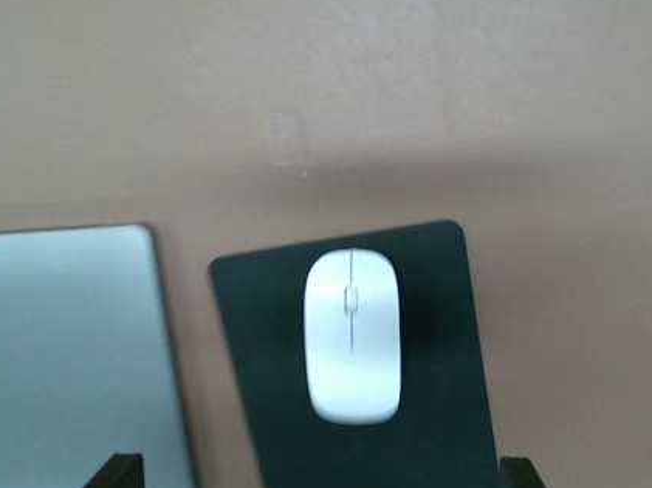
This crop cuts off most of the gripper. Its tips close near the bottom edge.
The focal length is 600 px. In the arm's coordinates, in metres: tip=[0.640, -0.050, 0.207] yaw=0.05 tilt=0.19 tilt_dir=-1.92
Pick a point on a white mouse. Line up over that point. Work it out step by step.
White mouse: pixel (350, 290)
Going straight down, the gripper lands at: (369, 255)
Offset right in the image ≈ -0.011 m
Offset up in the image ≈ -0.018 m
Image right, in the arm's axes = (cos(yaw), sin(yaw)) = (cos(0.05), sin(0.05)) = (0.999, 0.050)
Image up, in the arm's axes = (-sin(yaw), cos(yaw)) = (-0.050, 0.999)
Move = offset right × image right + offset up × image up = -0.011 × (0.999, 0.050) + (-0.018) × (-0.050, 0.999) = (-0.010, -0.019) m
Goal = tip + move = (0.640, -0.050) + (-0.010, -0.019) = (0.630, -0.069) m
Distance to move = √((-0.010)² + (-0.019)²) = 0.021 m
Lined up to begin with (within 0.02 m)? 0.021 ≥ 0.02, so no
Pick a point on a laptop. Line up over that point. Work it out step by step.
Laptop: pixel (17, 360)
Going straight down, the gripper lands at: (369, 255)
Offset right in the image ≈ -0.233 m
Offset up in the image ≈ -0.069 m
Image right, in the arm's axes = (cos(yaw), sin(yaw)) = (cos(0.05), sin(0.05)) = (0.999, 0.050)
Image up, in the arm's axes = (-sin(yaw), cos(yaw)) = (-0.050, 0.999)
Move = offset right × image right + offset up × image up = -0.233 × (0.999, 0.050) + (-0.069) × (-0.050, 0.999) = (-0.229, -0.081) m
Goal = tip + move = (0.640, -0.050) + (-0.229, -0.081) = (0.411, -0.131) m
Distance to move = √((-0.229)² + (-0.081)²) = 0.243 m
Lined up to begin with (within 0.02 m)? 0.243 ≥ 0.02, so no
